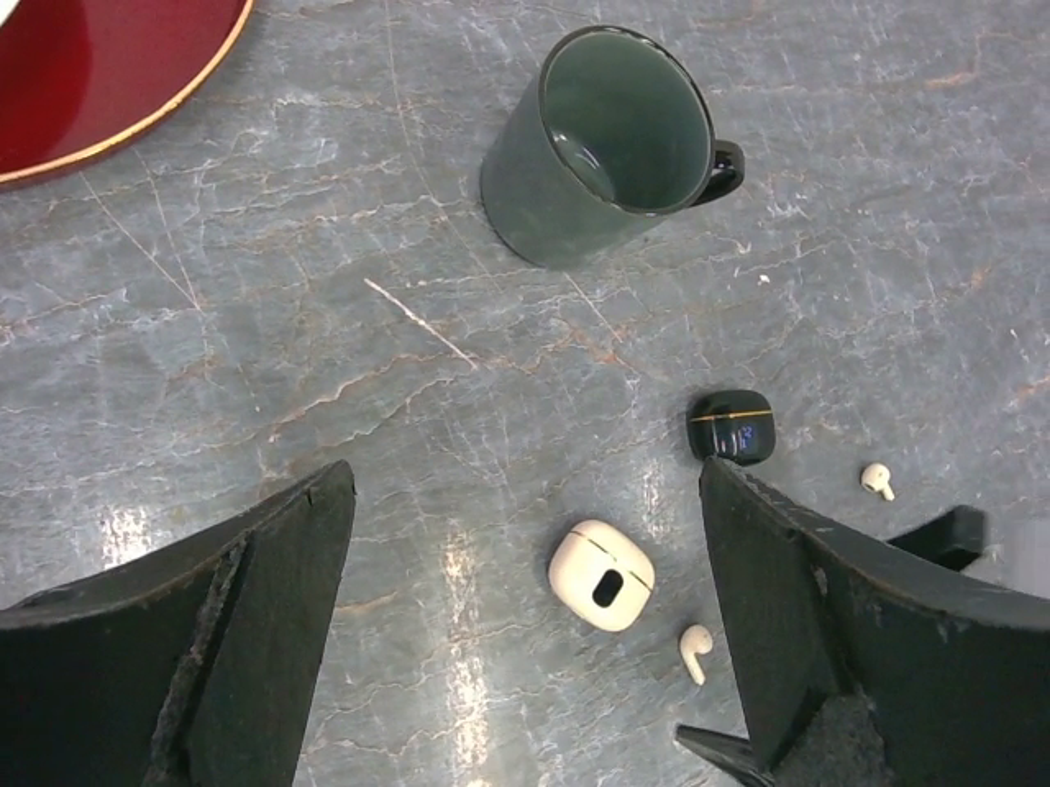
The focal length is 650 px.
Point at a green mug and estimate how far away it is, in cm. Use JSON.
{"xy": [607, 148], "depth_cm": 35.0}
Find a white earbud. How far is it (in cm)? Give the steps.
Position in the image: (694, 643)
Opposite edges: (696, 625), (696, 682)
Size in the image = 682 - 625 = 57 px
Real size ≈ 3.2 cm
Depth = focal length * real size / size in the image = 650 * 3.2 / 57 = 36.5 cm
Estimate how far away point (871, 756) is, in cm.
7.5
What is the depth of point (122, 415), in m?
0.26
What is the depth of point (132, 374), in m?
0.26
